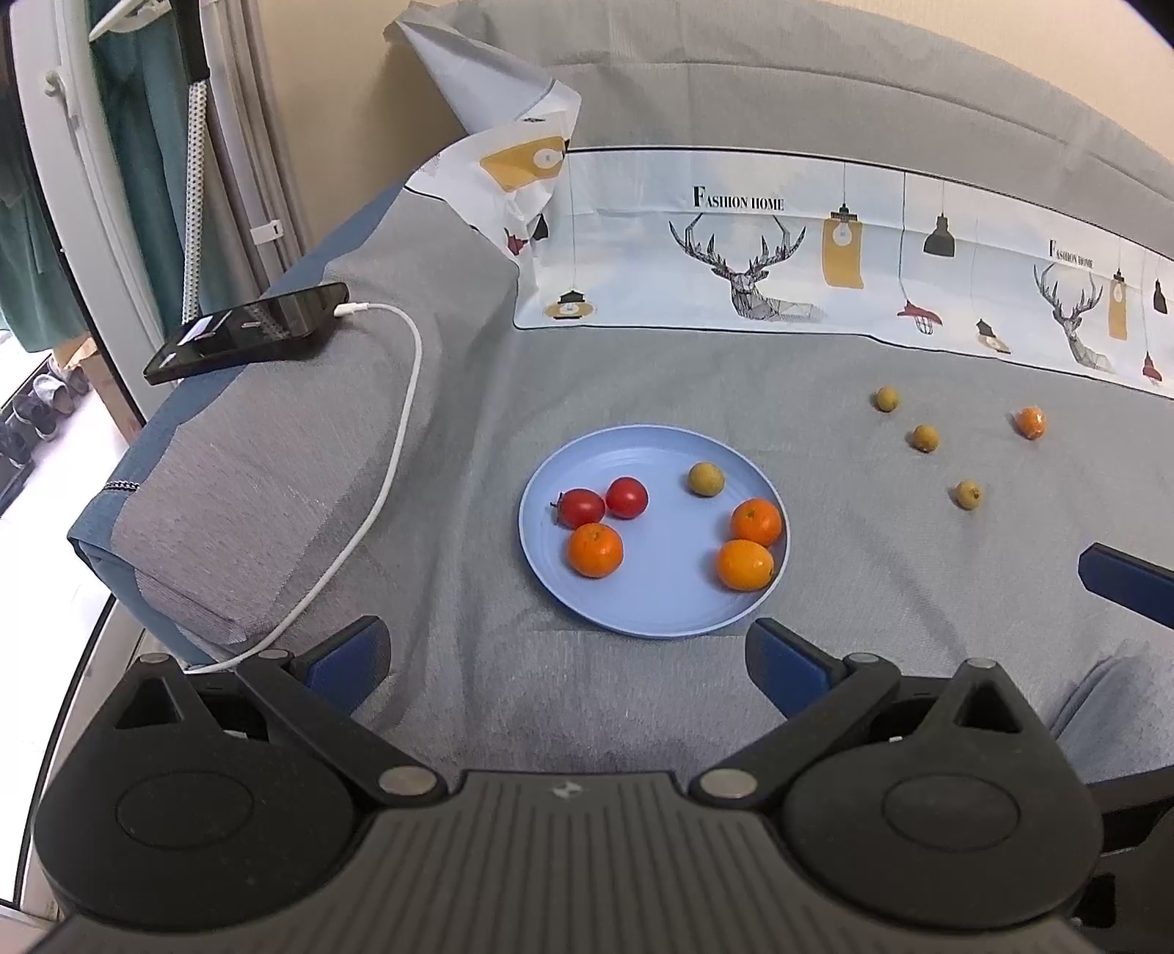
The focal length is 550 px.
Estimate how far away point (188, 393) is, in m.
0.283
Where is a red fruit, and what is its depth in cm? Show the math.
Location: (580, 505)
Opposite edges: (557, 514), (602, 500)
Size in the image = sqrt((602 - 557)**2 + (514 - 500)**2) = 47 px
Actual size ~ 3.5 cm
Depth = focal length * actual size / size in the image = 550 * 3.5 / 47 = 41.0 cm
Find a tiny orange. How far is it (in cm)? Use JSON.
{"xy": [756, 521], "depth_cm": 37.5}
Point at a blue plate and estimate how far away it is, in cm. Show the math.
Location: (666, 591)
Opposite edges: (521, 502), (786, 561)
Size in the image = sqrt((786 - 521)**2 + (561 - 502)**2) = 271 px
Actual size ~ 19.7 cm
Depth = focal length * actual size / size in the image = 550 * 19.7 / 271 = 40.0 cm
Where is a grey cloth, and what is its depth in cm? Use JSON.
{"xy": [499, 680], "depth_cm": 32.9}
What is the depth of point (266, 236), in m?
0.665
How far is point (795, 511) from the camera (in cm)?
42.1
